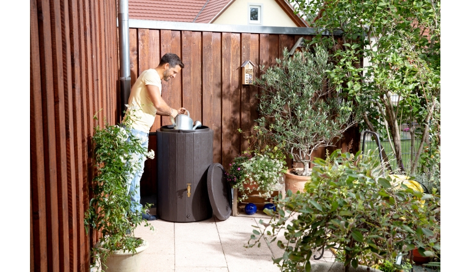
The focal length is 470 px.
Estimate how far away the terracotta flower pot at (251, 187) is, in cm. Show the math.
Opposite edges: (243, 185), (257, 186)
Actual span ≈ 16.8 cm
Span in the image = √((257 − 243)² + (186 − 185)²) = 14 px
Distance from the camera = focal length × actual span / span in the image = 470 × 16.8 / 14 = 564.0 cm
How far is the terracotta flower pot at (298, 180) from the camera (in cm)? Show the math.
Opposite edges: (284, 178), (310, 178)
Actual span ≈ 29.1 cm
Span in the image = 310 − 284 = 26 px
Distance from the camera = focal length × actual span / span in the image = 470 × 29.1 / 26 = 526.0 cm
